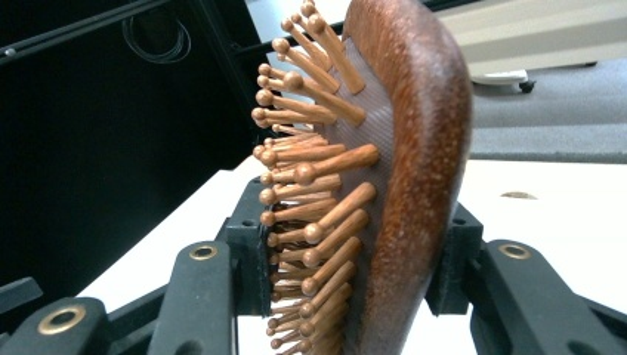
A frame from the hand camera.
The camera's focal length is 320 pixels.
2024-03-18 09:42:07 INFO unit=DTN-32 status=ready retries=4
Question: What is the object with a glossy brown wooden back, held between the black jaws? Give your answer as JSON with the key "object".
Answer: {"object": "hairbrush"}

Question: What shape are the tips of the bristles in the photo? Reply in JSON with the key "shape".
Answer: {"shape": "round"}

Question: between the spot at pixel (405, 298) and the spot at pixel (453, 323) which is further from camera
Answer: I think the spot at pixel (453, 323).

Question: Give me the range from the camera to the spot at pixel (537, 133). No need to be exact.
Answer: Its depth is about 1393 mm.

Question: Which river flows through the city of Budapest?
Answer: The Danube

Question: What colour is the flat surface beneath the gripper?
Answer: White

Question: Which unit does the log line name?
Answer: DTN-32

